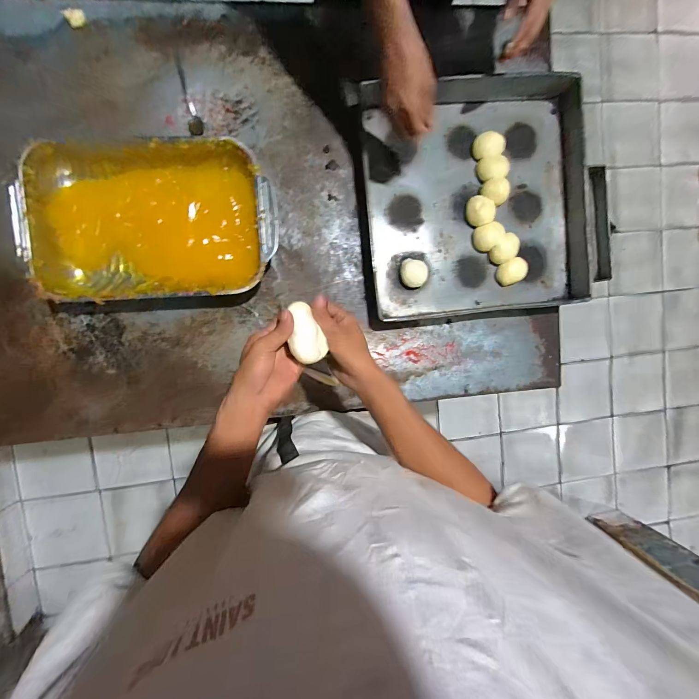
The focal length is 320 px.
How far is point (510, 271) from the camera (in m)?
0.657
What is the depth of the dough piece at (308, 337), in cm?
42.8
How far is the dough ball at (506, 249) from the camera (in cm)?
66.9
